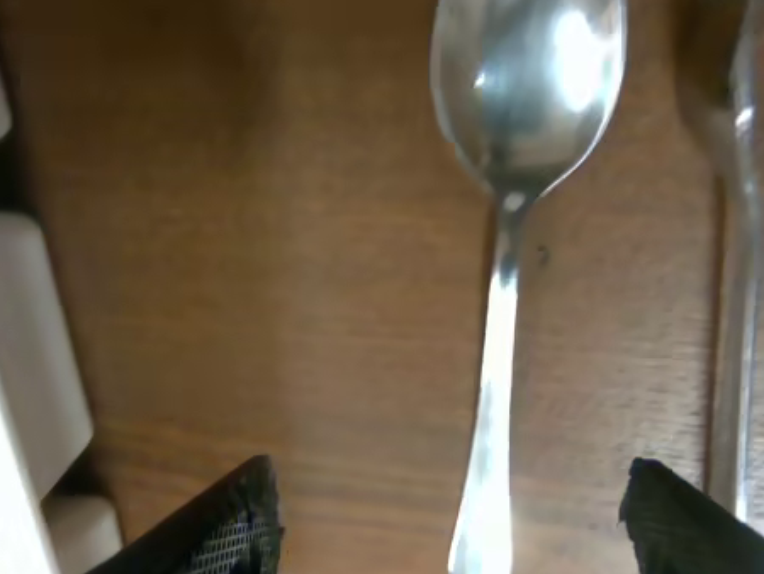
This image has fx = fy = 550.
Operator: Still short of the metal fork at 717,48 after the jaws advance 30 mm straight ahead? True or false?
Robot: True.
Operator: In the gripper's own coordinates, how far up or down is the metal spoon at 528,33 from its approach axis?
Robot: 71 mm up.
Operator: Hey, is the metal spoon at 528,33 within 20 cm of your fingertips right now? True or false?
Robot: True.
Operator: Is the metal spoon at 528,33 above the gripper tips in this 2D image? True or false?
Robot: True.
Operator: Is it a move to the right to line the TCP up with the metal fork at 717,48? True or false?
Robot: True.
